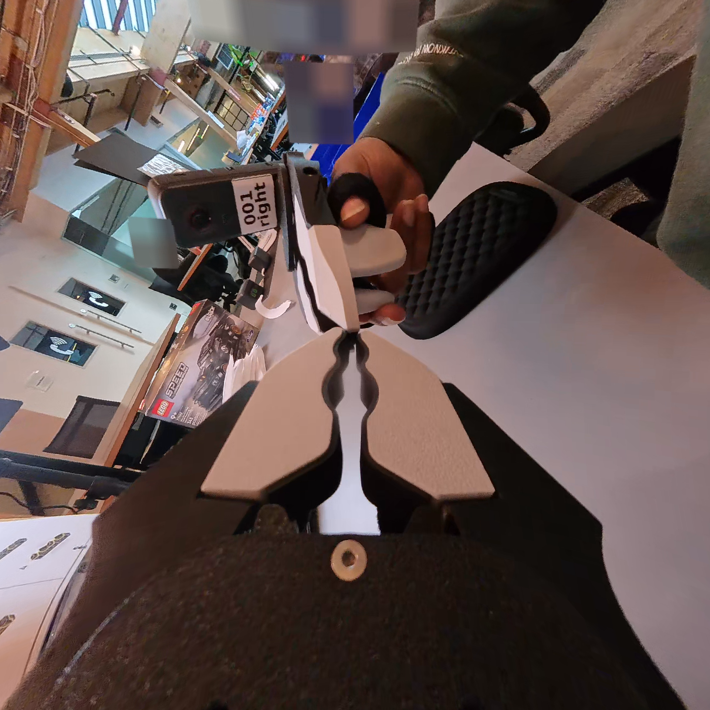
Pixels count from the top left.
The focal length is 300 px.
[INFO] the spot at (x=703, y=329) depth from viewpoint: 17 centimetres.
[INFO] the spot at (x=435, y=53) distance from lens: 20 centimetres.
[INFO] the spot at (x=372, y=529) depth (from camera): 27 centimetres.
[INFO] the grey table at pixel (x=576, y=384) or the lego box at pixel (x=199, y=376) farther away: The lego box.
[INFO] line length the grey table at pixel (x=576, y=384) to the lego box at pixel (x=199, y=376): 65 centimetres.
